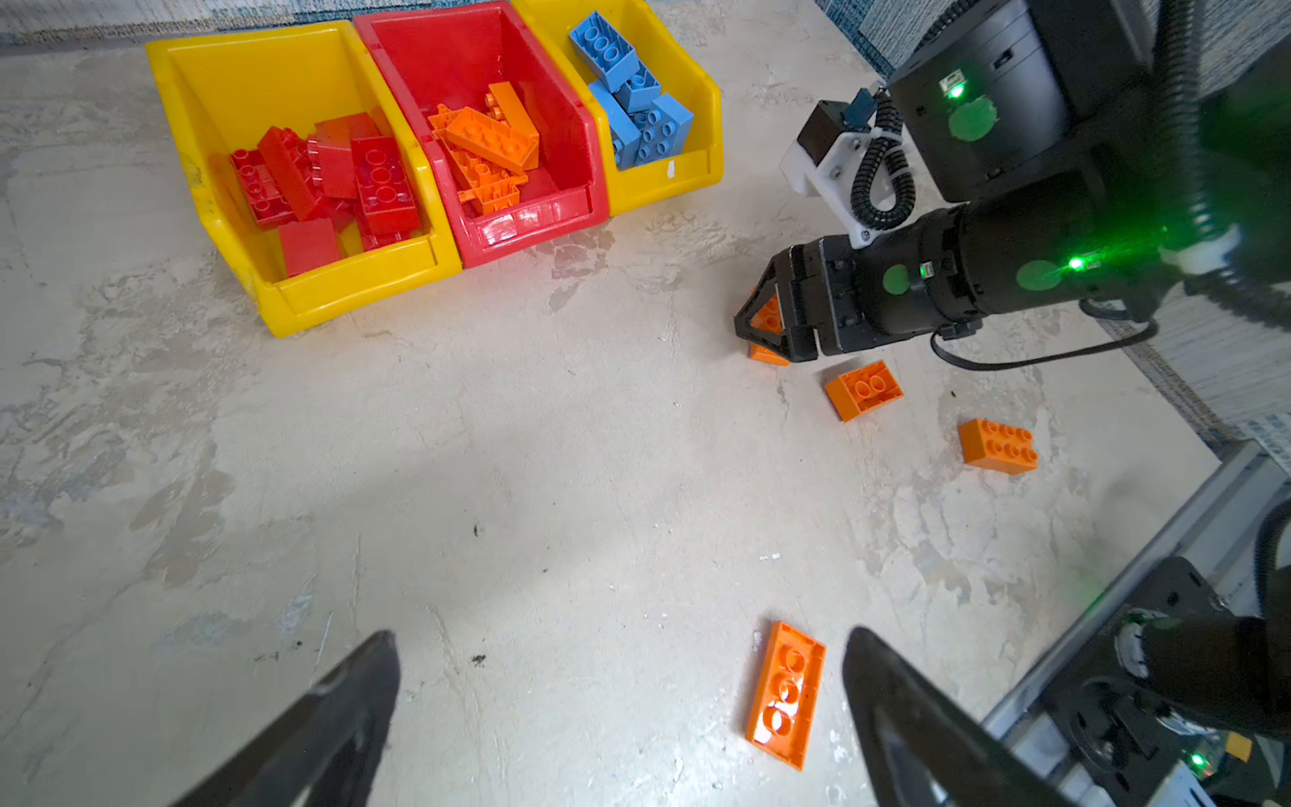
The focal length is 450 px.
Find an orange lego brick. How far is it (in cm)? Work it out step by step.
Pixel: (782, 715)
Edges: (757, 688), (816, 702)
Size in the image = √((816 − 757)² + (702 − 688)²) = 61 px
Actual size ≈ 3.7 cm
Distance = focal length × actual size / size in the image = 450 × 3.7 / 61 = 27.3 cm
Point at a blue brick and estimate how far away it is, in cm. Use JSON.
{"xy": [607, 52], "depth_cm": 38.5}
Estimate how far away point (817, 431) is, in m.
0.350
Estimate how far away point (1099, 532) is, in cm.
36.8
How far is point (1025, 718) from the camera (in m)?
0.296
